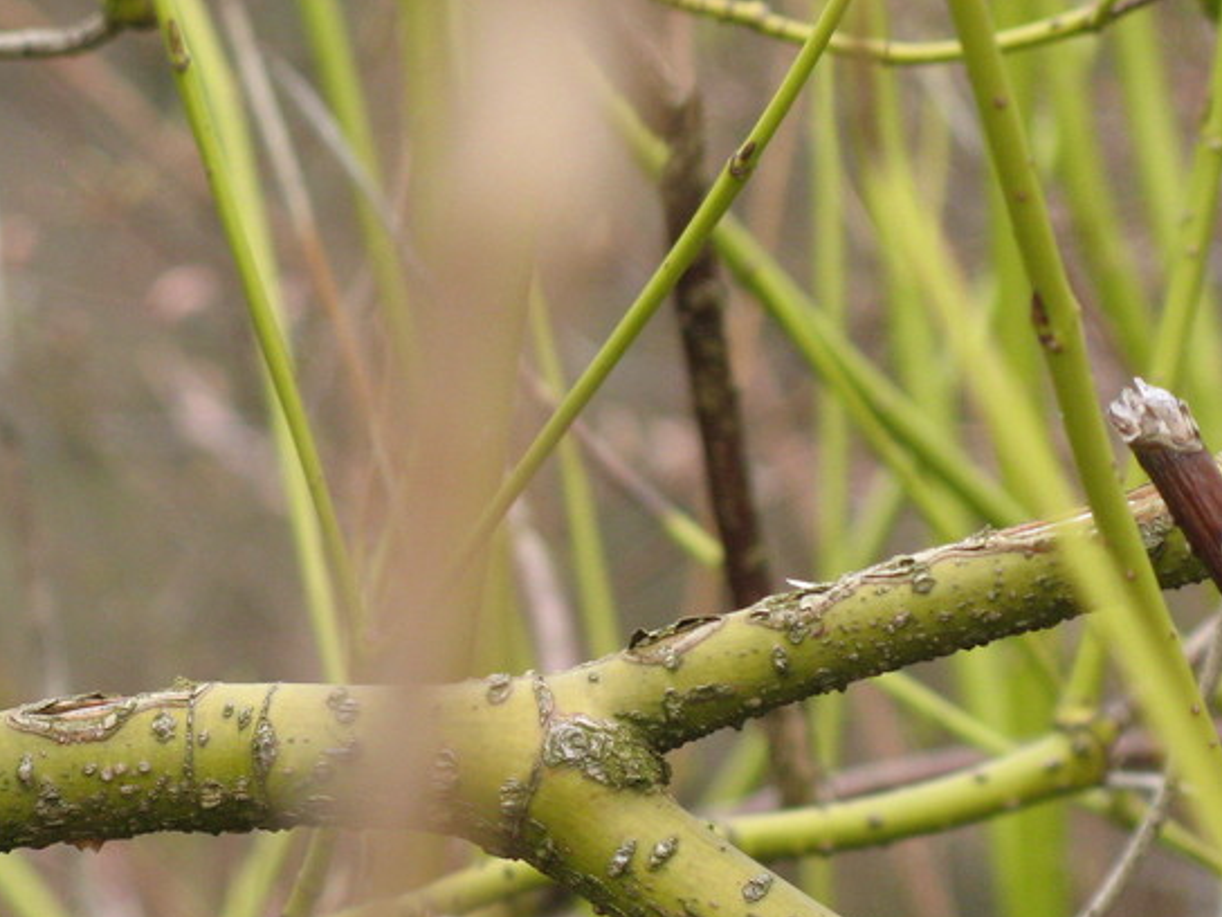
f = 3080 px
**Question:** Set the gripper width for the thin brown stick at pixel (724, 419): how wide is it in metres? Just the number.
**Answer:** 0.009

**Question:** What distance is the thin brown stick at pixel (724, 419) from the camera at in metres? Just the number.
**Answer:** 0.698

